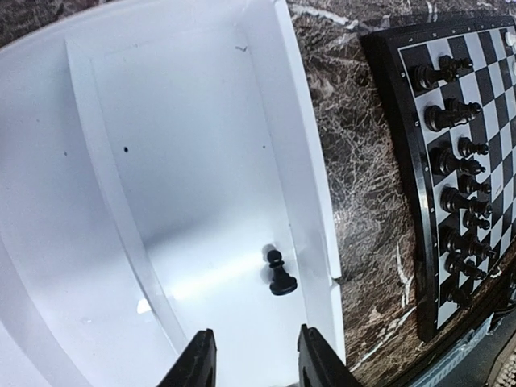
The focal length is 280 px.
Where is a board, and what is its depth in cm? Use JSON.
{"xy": [395, 50], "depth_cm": 13.5}
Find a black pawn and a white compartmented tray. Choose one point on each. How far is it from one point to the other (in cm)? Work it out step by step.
Black pawn: at (284, 284), depth ≈ 14.5 cm
White compartmented tray: at (162, 156), depth ≈ 12.5 cm
Difference in the image plane ≈ 8.9 cm
Depth difference = 14.5 - 12.5 = 2.0 cm
Total distance = √(difference in the image plane² + depth difference²) = √(8.9² + 2.0²) = 9.1 cm
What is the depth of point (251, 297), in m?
0.153
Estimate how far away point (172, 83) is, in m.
0.119
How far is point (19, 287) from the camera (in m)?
0.112
